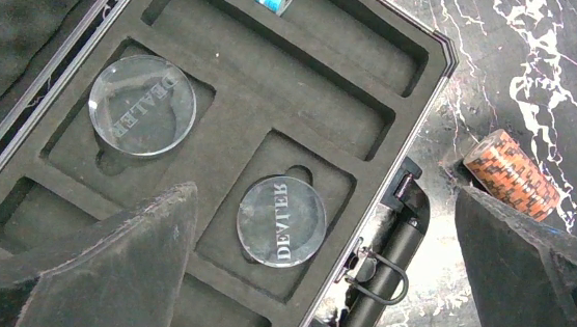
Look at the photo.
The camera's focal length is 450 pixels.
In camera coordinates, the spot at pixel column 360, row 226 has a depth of eleven inches.
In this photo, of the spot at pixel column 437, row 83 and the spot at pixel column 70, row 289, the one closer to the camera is the spot at pixel column 70, row 289.
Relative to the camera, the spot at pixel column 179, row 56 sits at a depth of eleven inches.
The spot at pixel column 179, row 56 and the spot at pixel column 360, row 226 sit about six inches from each other.
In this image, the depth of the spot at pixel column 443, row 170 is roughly fourteen inches.
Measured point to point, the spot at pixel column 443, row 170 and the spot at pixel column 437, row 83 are three inches apart.
